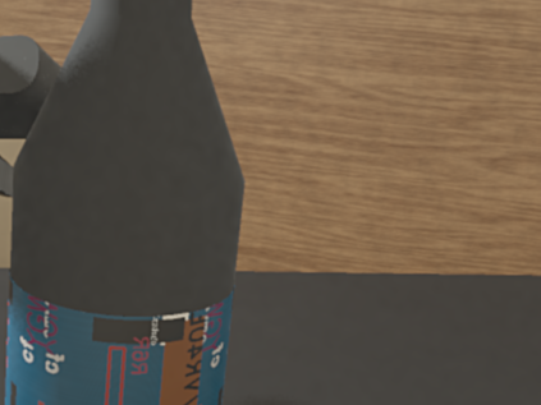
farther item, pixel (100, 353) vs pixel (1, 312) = pixel (1, 312)
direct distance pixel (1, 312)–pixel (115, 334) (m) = 0.392
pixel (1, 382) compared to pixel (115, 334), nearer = pixel (115, 334)
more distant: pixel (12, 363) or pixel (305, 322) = pixel (305, 322)
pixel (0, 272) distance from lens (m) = 0.713
